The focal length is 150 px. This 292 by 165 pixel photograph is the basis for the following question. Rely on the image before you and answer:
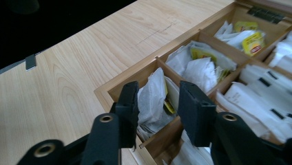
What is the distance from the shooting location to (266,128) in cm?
11.7

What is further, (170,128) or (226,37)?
(226,37)

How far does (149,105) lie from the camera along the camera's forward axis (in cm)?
14.9

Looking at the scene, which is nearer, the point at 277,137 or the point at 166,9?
the point at 277,137

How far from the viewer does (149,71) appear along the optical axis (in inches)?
6.98

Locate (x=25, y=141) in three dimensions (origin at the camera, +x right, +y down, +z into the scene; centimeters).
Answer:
(-18.0, 8.9, 22.3)

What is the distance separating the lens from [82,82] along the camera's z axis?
272 millimetres

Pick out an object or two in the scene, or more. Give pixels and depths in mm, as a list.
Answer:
- wooden tea box (113, 88): 161 mm

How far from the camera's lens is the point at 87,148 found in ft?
0.167

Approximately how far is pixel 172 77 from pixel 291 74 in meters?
0.115

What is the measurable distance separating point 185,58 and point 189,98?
0.120 meters

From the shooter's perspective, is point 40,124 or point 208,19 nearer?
point 208,19

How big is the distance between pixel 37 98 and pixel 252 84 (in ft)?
1.065

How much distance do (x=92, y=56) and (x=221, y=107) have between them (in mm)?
260

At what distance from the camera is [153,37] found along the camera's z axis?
31.2cm

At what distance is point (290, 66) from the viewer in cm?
14.6

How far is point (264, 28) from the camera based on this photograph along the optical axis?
18.7 centimetres

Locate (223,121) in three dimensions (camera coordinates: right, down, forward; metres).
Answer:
(0.034, 0.017, 0.065)
